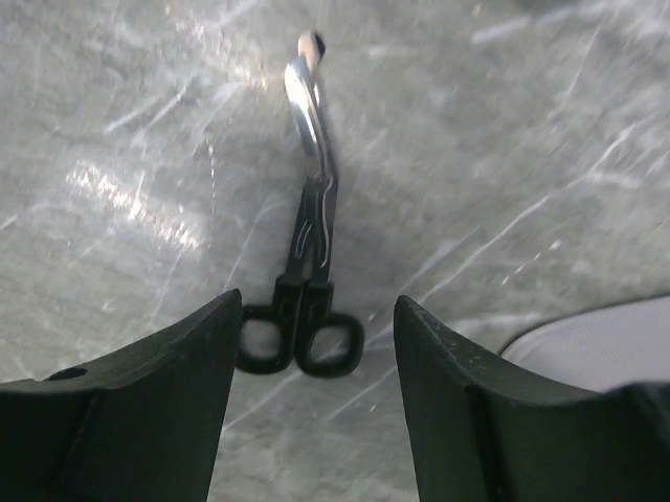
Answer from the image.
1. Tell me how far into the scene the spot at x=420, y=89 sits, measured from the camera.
That's 6.6 in.
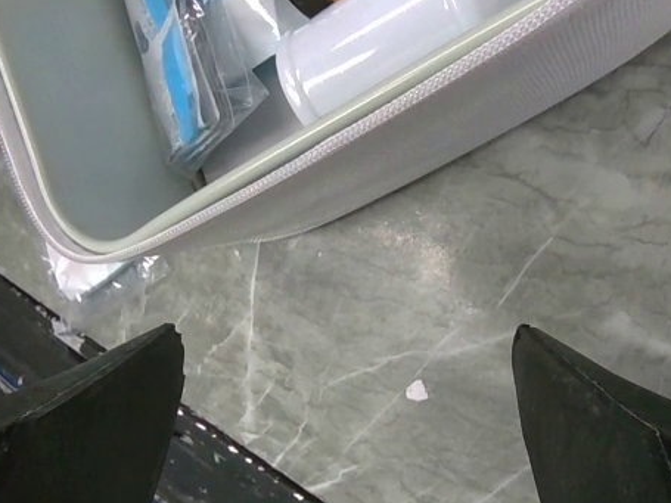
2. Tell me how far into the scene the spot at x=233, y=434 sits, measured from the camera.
That's 11.2 in.
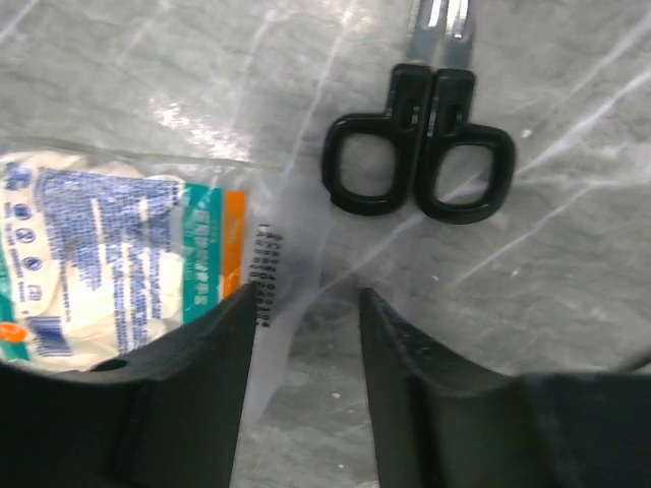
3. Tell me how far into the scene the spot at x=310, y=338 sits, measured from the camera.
That's 6.3 in.
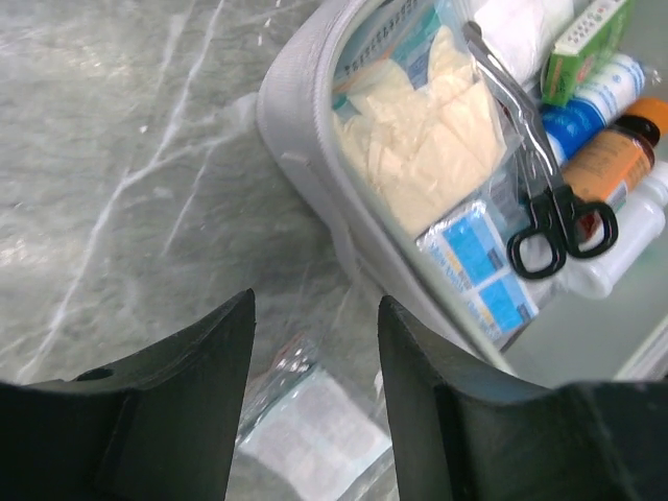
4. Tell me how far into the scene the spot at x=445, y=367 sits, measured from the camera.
That's 3.2 in.
